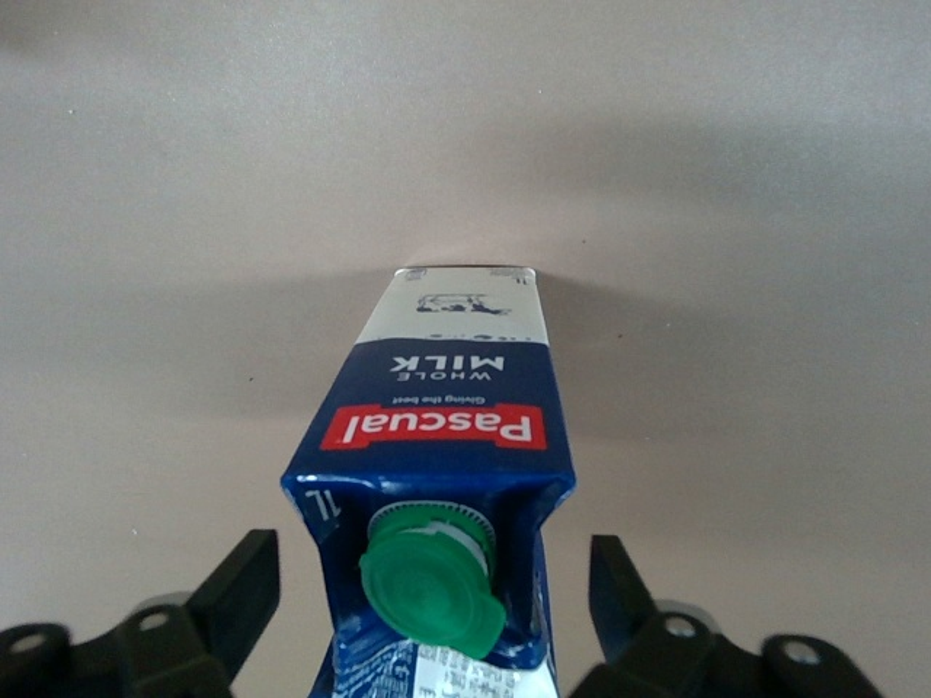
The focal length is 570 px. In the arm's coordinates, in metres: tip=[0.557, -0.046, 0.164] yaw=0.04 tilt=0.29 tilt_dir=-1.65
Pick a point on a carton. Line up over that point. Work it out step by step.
Carton: at (435, 420)
Where the gripper would land: (434, 568)
Error right in the picture ≈ 0.003 m
Error up in the picture ≈ 0.048 m
Picture right, in the arm's axes = (cos(yaw), sin(yaw)) = (cos(0.04), sin(0.04)) = (0.999, 0.040)
Picture up, in the arm's axes = (-sin(yaw), cos(yaw)) = (-0.040, 0.999)
Move = error right × picture right + error up × picture up = 0.003 × (0.999, 0.040) + 0.048 × (-0.040, 0.999) = (0.001, 0.048) m
Target = tip + move = (0.557, -0.046) + (0.001, 0.048) = (0.558, 0.002) m
Distance to move = √(0.001² + 0.048²) = 0.048 m
Lined up already (within 0.02 m)? 0.048 ≥ 0.02, so no
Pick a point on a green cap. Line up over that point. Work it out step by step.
Green cap: at (432, 583)
Where the gripper would land: (434, 568)
Error right in the picture ≈ 0.004 m
Error up in the picture ≈ 0.027 m (measured in the arm's xy plane; from this camera angle, the point appears below the landing spot)
Picture right, in the arm's axes = (cos(yaw), sin(yaw)) = (cos(0.04), sin(0.04)) = (0.999, 0.040)
Picture up, in the arm's axes = (-sin(yaw), cos(yaw)) = (-0.040, 0.999)
Move = error right × picture right + error up × picture up = 0.004 × (0.999, 0.040) + 0.027 × (-0.040, 0.999) = (0.003, 0.027) m
Target = tip + move = (0.557, -0.046) + (0.003, 0.027) = (0.560, -0.019) m
Distance to move = √(0.003² + 0.027²) = 0.027 m
Lined up already (within 0.02 m)? 0.027 ≥ 0.02, so no
